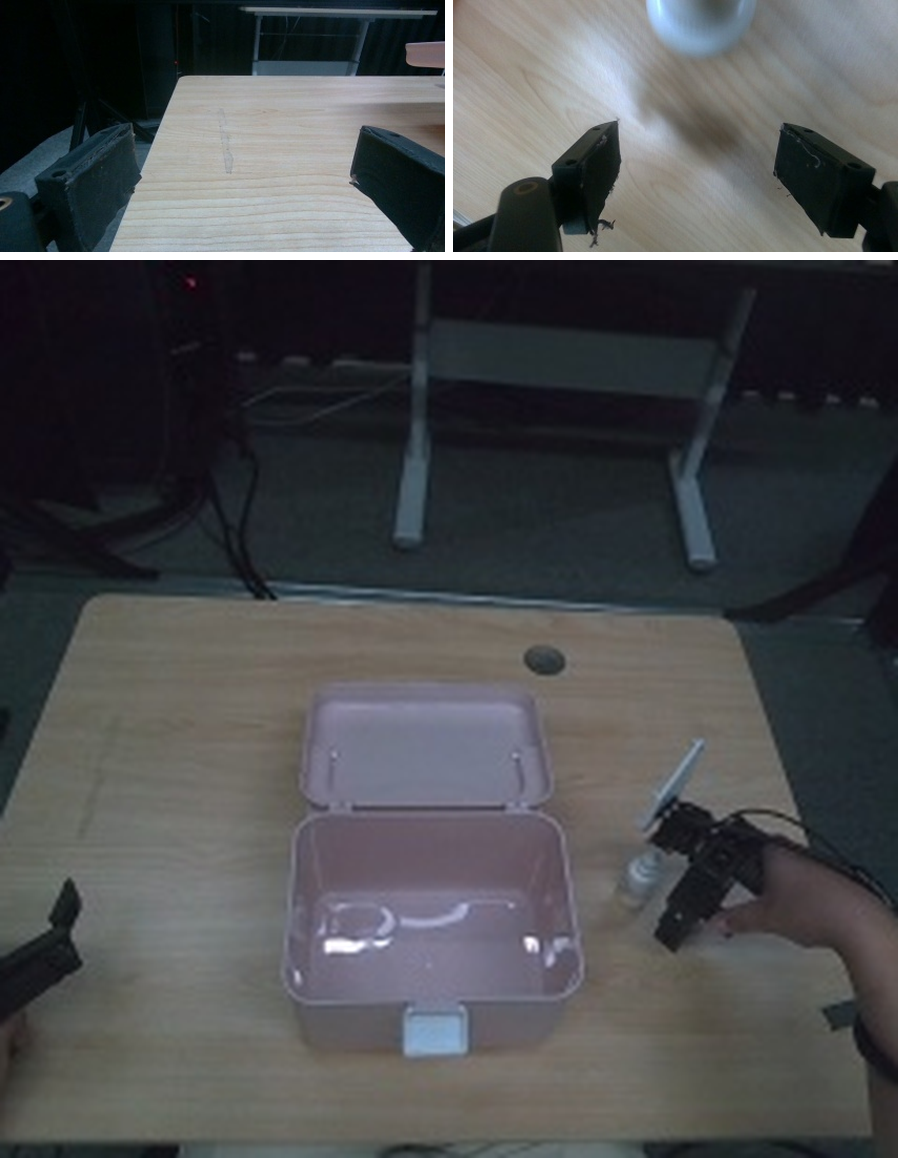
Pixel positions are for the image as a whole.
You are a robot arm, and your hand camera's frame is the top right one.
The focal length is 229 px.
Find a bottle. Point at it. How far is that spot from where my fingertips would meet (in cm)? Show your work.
Where the fingertips would meet: pixel (693, 139), depth ~ 11.2 cm
Bottle: pixel (701, 24), depth ~ 10.8 cm
Ahead = object depth - fingertip depth = 10.8 - 11.2 = -0.4 cm
Right of the fingertips ~ 0.4 cm
Down from the fingertips ~ -5.5 cm
Distance = sqrt(ahead**2 + right**2 + down**2) = sqrt((-0.4)**2 + 0.4**2 + (-5.5)**2) = 5.5 cm
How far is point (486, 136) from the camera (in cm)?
14.2
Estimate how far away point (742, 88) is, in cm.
11.8
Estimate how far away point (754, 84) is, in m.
0.116
